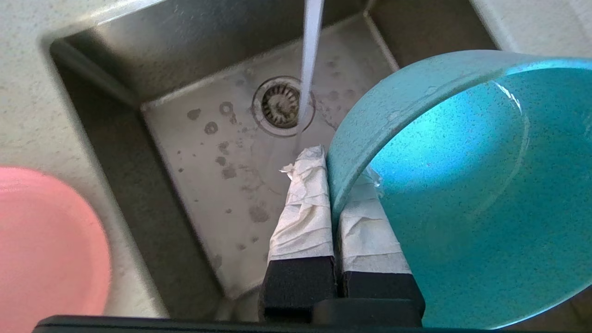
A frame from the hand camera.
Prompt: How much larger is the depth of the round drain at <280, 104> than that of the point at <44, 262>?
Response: 272 mm

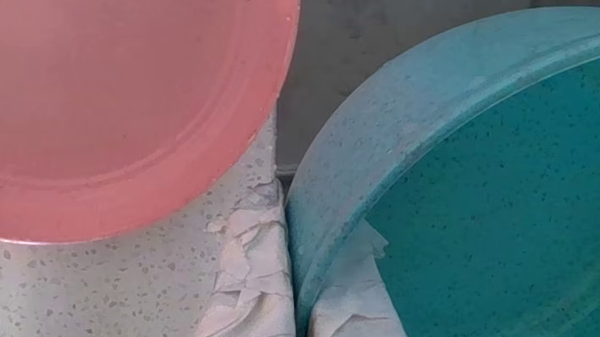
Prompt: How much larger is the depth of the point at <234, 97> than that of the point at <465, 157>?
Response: 80 mm

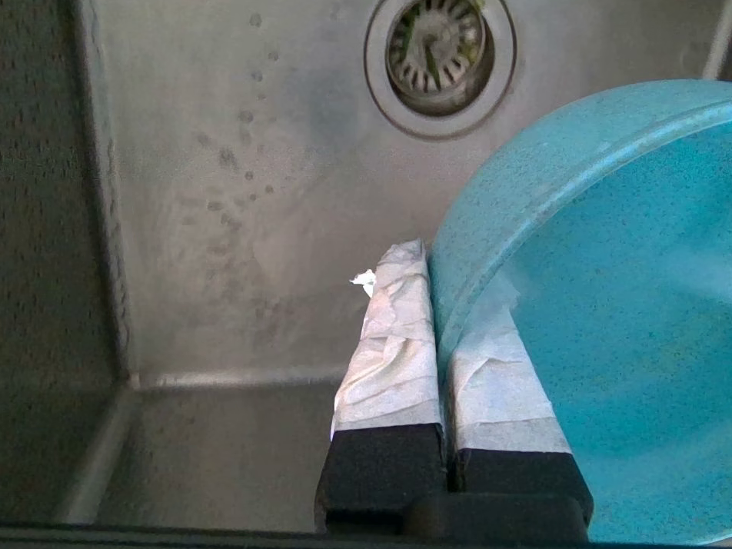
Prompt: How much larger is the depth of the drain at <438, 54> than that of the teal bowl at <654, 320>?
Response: 182 mm

